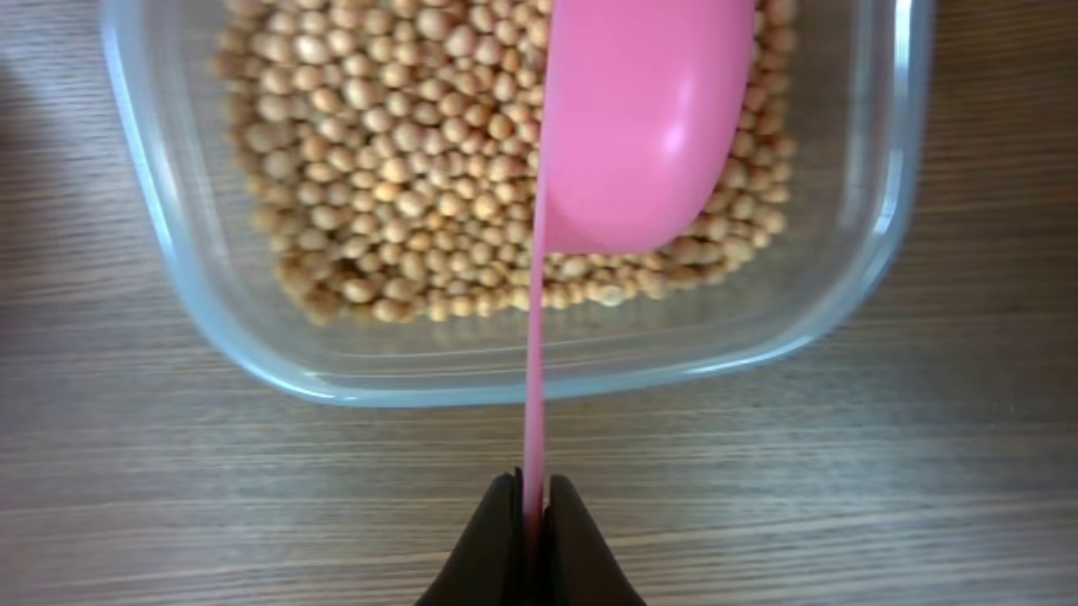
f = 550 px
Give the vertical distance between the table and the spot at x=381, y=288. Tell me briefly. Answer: It's 0.046 m up.
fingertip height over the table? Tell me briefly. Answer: The drop is 0.107 m.
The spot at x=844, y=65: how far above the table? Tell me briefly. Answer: It's 0.061 m up.
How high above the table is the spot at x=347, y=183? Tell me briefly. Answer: It's 0.045 m up.
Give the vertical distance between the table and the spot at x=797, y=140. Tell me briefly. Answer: Its height is 0.049 m.
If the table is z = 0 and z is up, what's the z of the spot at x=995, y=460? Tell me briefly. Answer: Its height is 0.000 m.
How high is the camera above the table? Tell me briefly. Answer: It's 0.188 m up.
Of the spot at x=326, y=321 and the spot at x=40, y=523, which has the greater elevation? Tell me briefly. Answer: The spot at x=326, y=321 is higher.
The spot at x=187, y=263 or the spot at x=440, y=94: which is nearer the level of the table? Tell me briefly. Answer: The spot at x=440, y=94 is lower.
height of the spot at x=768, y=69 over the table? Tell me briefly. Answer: Its height is 0.047 m.
